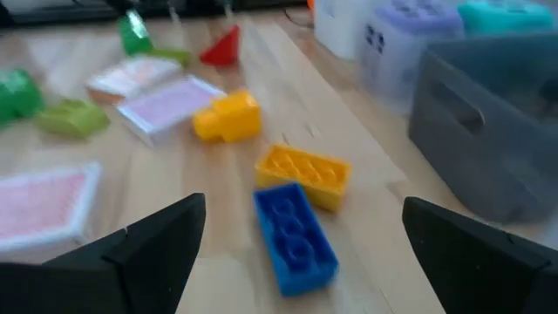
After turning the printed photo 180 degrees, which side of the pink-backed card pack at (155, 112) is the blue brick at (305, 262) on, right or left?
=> left
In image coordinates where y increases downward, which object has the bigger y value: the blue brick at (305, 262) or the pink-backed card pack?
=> the blue brick
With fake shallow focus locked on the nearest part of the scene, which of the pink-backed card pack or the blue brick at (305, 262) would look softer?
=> the pink-backed card pack
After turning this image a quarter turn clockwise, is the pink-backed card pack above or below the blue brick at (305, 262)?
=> above
